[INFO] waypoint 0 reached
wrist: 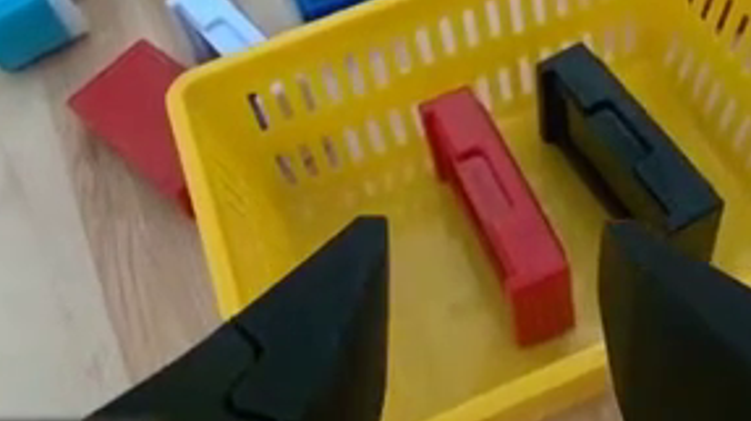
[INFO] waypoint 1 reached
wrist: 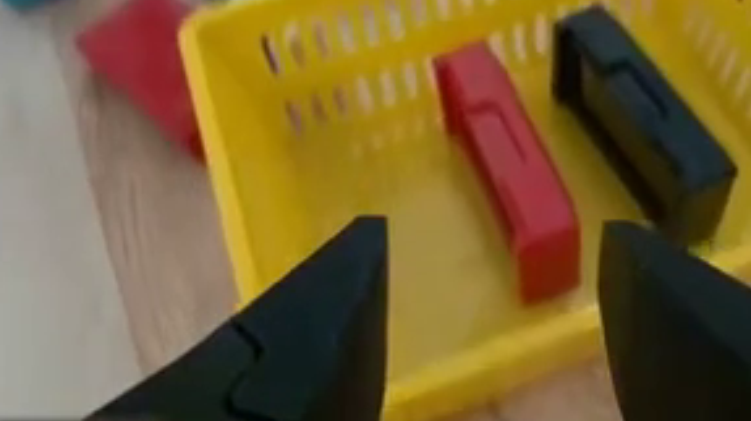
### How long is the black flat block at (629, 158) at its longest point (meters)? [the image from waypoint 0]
0.065 m

